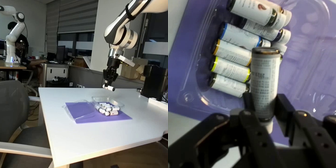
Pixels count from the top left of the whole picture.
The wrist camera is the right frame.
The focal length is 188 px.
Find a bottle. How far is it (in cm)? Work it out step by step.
Location: (265, 73)
Opposite edges: (250, 84), (277, 87)
Size in the image = √((277 − 250)² + (87 − 84)²) = 27 px
True size ≈ 2.3 cm
Distance from the camera = focal length × true size ÷ size in the image = 188 × 2.3 ÷ 27 = 16.0 cm
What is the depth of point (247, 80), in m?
0.288
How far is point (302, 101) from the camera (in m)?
0.344
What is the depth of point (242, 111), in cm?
12.8
